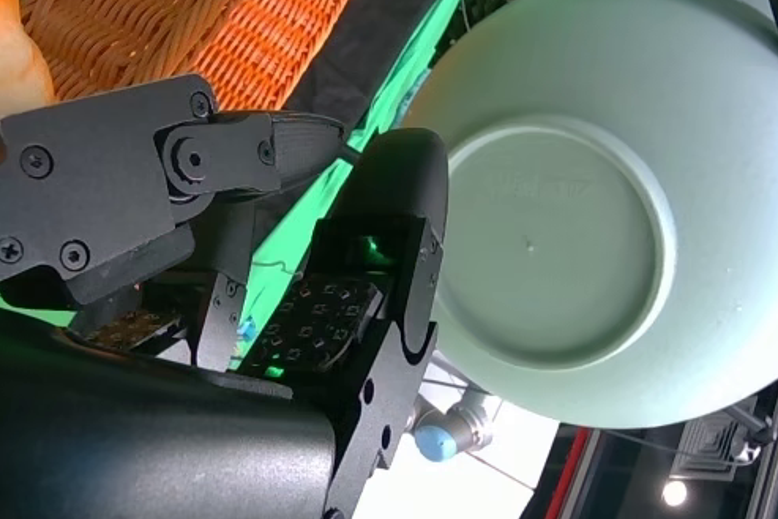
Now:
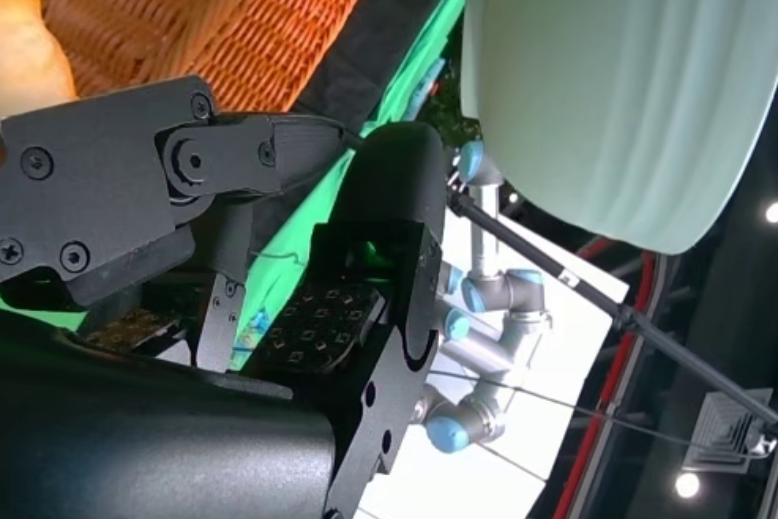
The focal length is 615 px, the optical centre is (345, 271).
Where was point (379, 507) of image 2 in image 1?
[367, 516]
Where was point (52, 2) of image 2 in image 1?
[36, 8]
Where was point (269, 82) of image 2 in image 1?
[254, 90]
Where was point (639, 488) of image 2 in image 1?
[627, 496]
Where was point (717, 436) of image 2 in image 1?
[703, 444]
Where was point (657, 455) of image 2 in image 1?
[644, 463]
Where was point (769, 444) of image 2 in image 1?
[753, 451]
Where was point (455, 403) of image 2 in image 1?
[443, 411]
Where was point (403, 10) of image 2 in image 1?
[390, 20]
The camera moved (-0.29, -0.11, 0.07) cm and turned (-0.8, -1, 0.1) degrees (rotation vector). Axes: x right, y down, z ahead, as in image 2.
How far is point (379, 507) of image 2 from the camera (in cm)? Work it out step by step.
In image 1: (367, 516)
Lens distortion: small
With the camera's turn undone = (367, 516) rotated by (0.8, 1, -0.1) degrees = (378, 506)
Shift in x = 378 - 379 = -1 px, too small to triangulate
Estimated depth ≈ 197.1 cm
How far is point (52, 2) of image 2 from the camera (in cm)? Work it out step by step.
In image 1: (36, 8)
Lens distortion: small
With the camera's turn undone = (36, 8) rotated by (0.8, 1, -0.1) degrees = (47, 1)
Shift in x = 47 - 52 = -5 px, too small to triangulate
Estimated depth ≈ 26.3 cm
